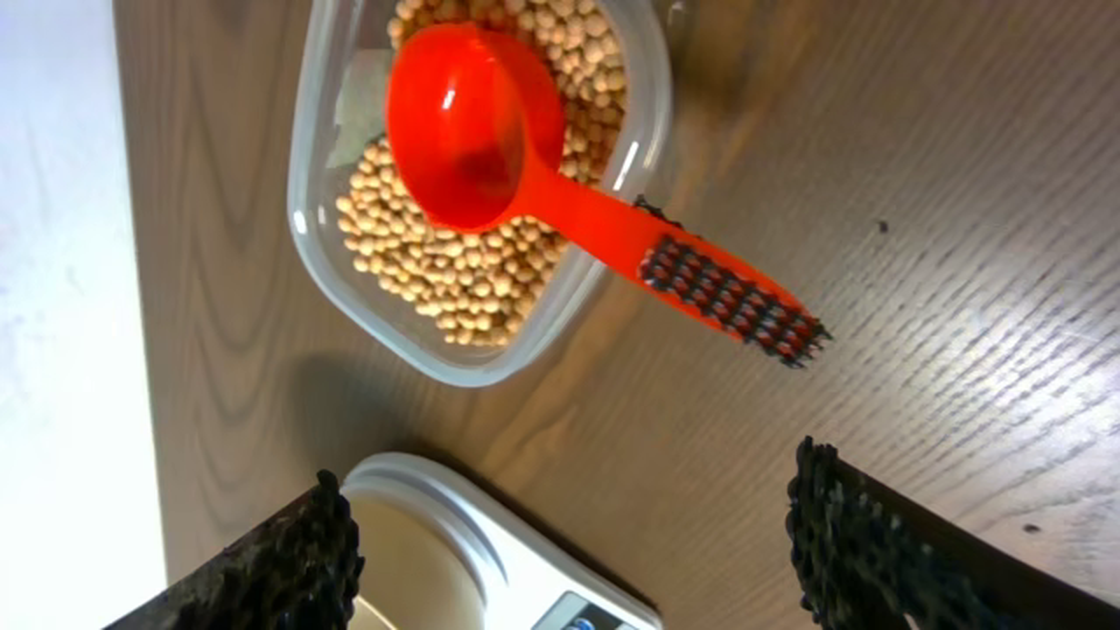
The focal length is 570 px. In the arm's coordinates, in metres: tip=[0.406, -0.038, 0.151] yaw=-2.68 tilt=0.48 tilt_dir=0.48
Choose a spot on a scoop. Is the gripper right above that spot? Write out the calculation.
Scoop: at (473, 111)
Spot straight below the gripper: (745, 247)
Gap right in the picture: about -0.087 m
Gap up in the picture: about 0.052 m
Picture right, in the arm's axes = (cos(yaw), sin(yaw)) = (cos(-2.68), sin(-2.68)) = (-0.895, -0.445)
Picture up, in the arm's axes = (-sin(yaw), cos(yaw)) = (0.445, -0.895)
Move = gap right * picture right + gap up * picture up = -0.087 * (-0.895, -0.445) + 0.052 * (0.445, -0.895) = (0.101, -0.008) m
New position = tip + move = (0.406, -0.038) + (0.101, -0.008) = (0.507, -0.046) m
Length of the move = sqrt(0.101^2 + (-0.008)^2) = 0.101 m
Lined up (within 0.02 m)? 0.101 >= 0.02, so no
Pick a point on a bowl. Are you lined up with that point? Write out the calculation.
Bowl: at (347, 51)
Spot straight below the gripper: (745, 247)
Gap right in the picture: about -0.127 m
Gap up in the picture: about 0.071 m
Picture right, in the arm's axes = (cos(yaw), sin(yaw)) = (cos(-2.68), sin(-2.68)) = (-0.895, -0.445)
Picture up, in the arm's axes = (-sin(yaw), cos(yaw)) = (0.445, -0.895)
Move = gap right * picture right + gap up * picture up = -0.127 * (-0.895, -0.445) + 0.071 * (0.445, -0.895) = (0.145, -0.007) m
New position = tip + move = (0.406, -0.038) + (0.145, -0.007) = (0.551, -0.045) m
Length of the move = sqrt(0.145^2 + (-0.007)^2) = 0.145 m
Lined up (within 0.02 m)? 0.145 >= 0.02, so no
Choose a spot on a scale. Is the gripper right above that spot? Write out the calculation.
Scale: at (546, 594)
Spot straight below the gripper: (745, 247)
Gap right in the picture: about -0.084 m
Gap up in the picture: about -0.233 m
Picture right, in the arm's axes = (cos(yaw), sin(yaw)) = (cos(-2.68), sin(-2.68)) = (-0.895, -0.445)
Picture up, in the arm's axes = (-sin(yaw), cos(yaw)) = (0.445, -0.895)
Move = gap right * picture right + gap up * picture up = -0.084 * (-0.895, -0.445) + (-0.233) * (0.445, -0.895) = (-0.029, 0.246) m
New position = tip + move = (0.406, -0.038) + (-0.029, 0.246) = (0.377, 0.208) m
Length of the move = sqrt((-0.029)^2 + 0.246^2) = 0.248 m
Lined up (within 0.02 m)? 0.248 >= 0.02, so no
